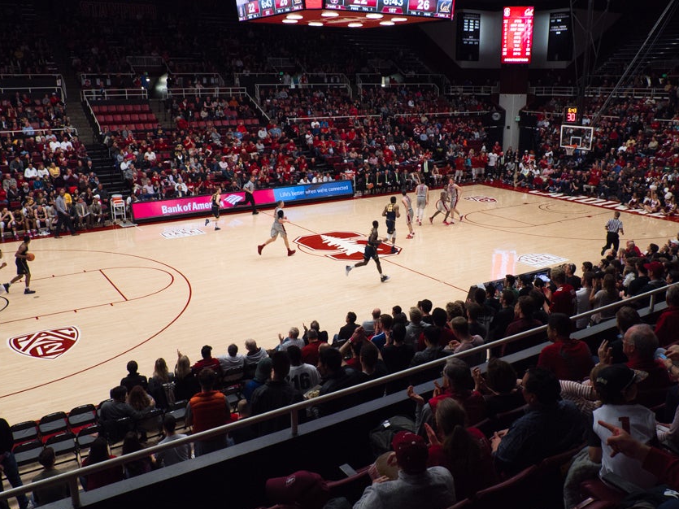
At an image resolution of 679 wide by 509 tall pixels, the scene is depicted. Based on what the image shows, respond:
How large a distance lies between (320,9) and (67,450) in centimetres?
1677

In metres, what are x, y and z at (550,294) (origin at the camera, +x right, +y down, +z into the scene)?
(3.10, 0.59, 9.22)

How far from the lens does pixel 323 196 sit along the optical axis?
89.5 ft

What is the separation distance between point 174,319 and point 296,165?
54.3 feet

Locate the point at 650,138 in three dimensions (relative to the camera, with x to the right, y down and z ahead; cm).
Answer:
(1428, -532, 2875)

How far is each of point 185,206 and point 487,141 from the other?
66.8 ft

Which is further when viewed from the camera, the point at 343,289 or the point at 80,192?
the point at 80,192

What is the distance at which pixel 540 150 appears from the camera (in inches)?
1312

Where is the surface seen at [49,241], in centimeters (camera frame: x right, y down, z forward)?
(-900, -40, 1985)

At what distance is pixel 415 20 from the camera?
23545 mm

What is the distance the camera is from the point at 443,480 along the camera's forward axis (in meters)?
3.15

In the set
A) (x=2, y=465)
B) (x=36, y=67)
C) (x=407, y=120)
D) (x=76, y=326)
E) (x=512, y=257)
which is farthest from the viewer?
(x=407, y=120)

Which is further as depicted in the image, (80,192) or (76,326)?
(80,192)

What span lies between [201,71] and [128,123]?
632 cm

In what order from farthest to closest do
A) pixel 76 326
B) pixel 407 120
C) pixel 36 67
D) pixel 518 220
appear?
pixel 407 120 → pixel 36 67 → pixel 518 220 → pixel 76 326

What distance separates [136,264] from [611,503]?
15629 mm

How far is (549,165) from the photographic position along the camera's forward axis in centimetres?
3016

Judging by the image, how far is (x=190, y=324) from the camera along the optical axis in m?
12.4

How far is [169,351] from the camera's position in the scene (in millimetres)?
11171

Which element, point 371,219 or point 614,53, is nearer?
point 371,219

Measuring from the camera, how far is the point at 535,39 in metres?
38.0

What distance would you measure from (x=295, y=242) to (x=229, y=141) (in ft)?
33.9

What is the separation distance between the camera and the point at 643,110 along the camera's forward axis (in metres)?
30.9
